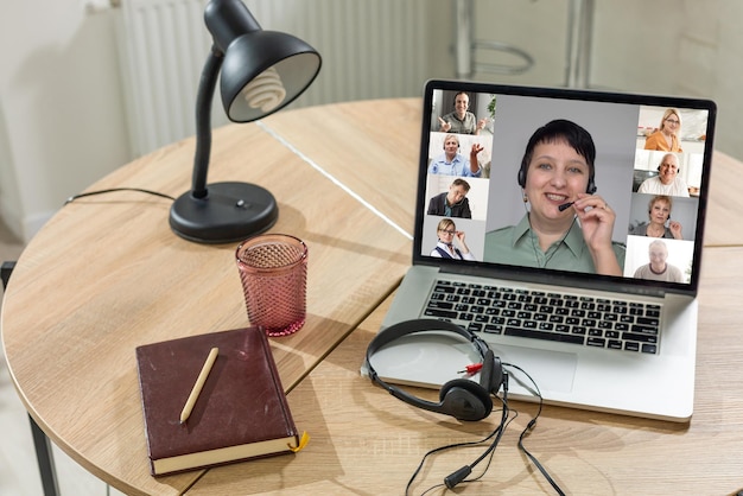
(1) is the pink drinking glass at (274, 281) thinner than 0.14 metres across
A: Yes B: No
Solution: A
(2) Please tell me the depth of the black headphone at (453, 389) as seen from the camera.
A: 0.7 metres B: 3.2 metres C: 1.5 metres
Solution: C
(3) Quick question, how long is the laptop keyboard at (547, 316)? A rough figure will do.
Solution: 0.3 metres
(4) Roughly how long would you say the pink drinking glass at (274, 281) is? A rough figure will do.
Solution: 0.1 metres
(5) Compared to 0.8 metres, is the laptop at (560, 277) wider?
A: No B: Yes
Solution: A
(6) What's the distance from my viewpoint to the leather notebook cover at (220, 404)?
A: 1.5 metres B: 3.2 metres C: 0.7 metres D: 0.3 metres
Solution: A
